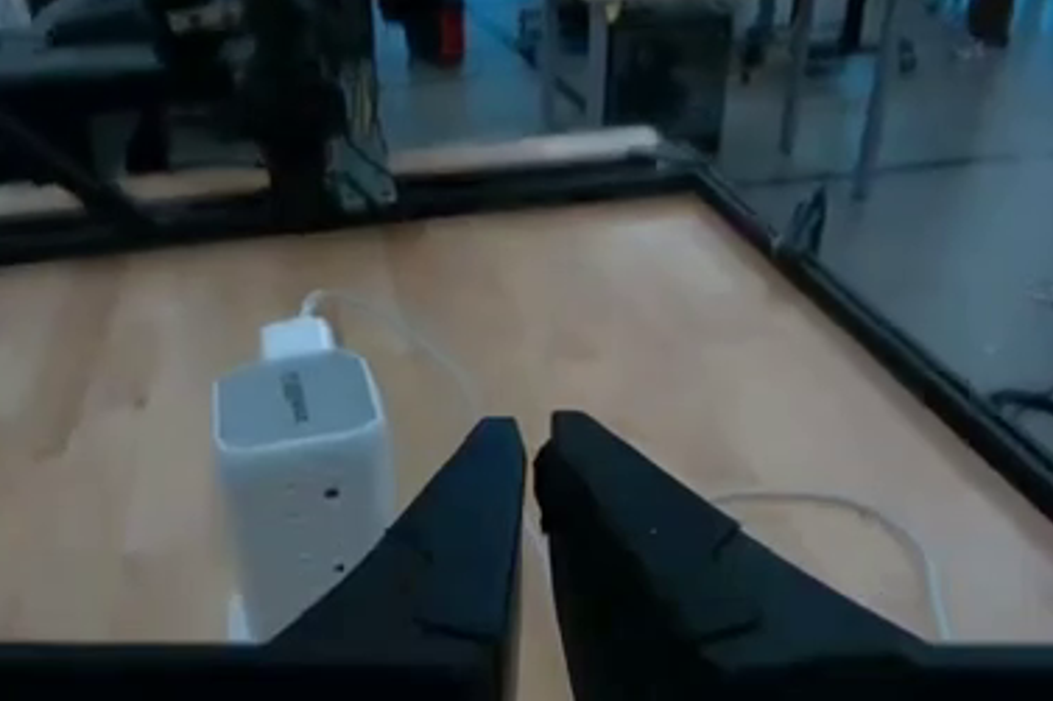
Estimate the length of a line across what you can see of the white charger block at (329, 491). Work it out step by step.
Real size ≈ 5.9 cm
Opposite edges: (223, 502), (393, 486)
Size in the image = √((393 − 223)² + (502 − 486)²) = 171 px
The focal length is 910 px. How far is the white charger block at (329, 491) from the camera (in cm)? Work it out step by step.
Depth = focal length × real size ÷ size in the image = 910 × 5.9 ÷ 171 = 31.4 cm
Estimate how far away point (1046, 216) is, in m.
3.014
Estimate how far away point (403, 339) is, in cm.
65.0
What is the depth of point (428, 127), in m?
3.764
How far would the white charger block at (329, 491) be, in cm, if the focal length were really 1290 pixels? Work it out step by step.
Depth = focal length × real size ÷ size in the image = 1290 × 5.9 ÷ 171 = 44.5 cm
